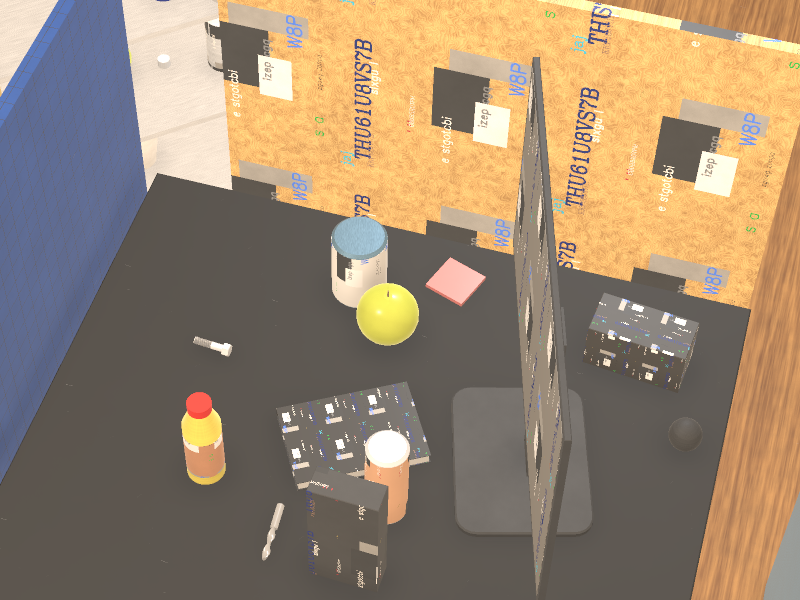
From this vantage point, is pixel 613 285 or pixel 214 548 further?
pixel 613 285

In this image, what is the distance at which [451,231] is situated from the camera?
9.625 ft

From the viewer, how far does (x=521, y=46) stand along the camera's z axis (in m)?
2.58

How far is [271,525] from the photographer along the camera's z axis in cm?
218.2

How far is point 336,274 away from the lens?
236.9 centimetres

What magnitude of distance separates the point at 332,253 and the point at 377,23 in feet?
1.45

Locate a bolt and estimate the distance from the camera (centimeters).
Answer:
[214,346], 234.6 centimeters

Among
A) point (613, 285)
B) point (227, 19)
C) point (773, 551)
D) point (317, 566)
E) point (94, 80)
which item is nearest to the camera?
point (317, 566)

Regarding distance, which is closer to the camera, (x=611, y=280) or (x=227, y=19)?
(x=611, y=280)

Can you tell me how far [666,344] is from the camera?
2.29 metres

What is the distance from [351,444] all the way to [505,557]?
0.24 meters

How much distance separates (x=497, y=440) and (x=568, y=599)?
234 mm

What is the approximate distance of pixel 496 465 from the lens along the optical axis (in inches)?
88.25

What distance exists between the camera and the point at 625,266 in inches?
113.37

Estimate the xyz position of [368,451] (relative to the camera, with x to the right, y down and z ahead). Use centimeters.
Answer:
(-3.7, 17.8, 210.3)

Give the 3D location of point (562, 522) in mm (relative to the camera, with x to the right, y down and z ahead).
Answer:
(198, 272, 2192)

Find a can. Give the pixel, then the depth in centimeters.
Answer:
(358, 258), 232.1 centimeters

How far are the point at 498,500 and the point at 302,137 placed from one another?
0.87 m

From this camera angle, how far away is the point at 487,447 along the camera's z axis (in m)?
2.26
